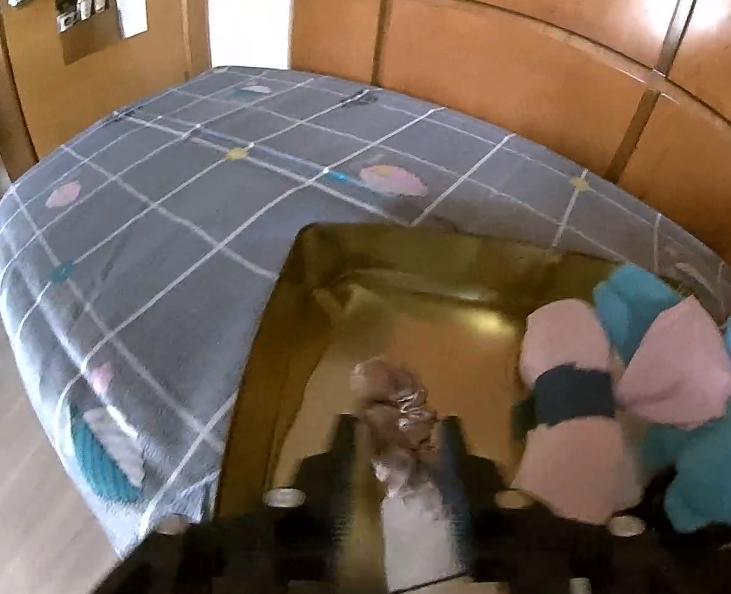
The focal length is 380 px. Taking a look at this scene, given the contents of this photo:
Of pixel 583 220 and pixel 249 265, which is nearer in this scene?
pixel 249 265

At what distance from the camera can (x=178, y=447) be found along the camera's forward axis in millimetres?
167

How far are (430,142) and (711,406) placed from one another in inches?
14.41

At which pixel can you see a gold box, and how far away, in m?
[301, 292], 0.216 m

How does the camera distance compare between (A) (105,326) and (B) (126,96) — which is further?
(B) (126,96)

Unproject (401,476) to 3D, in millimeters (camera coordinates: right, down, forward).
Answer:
(12, 64, 124)

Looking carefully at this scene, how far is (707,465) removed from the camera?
94mm

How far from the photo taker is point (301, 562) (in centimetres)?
6.3

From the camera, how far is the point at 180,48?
4.184 feet

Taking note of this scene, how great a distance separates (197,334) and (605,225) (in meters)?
0.37

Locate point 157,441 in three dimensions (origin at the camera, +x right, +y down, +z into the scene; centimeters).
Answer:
(-11.2, 7.3, 16.7)

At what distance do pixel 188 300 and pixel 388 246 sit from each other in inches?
5.31

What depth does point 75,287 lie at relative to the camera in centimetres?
23.3

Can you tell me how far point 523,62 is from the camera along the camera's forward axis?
0.39 m

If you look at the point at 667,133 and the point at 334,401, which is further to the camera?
the point at 667,133

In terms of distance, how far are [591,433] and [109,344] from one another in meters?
0.28

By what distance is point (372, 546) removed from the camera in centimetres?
14.3

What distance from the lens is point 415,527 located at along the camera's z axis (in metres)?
0.13
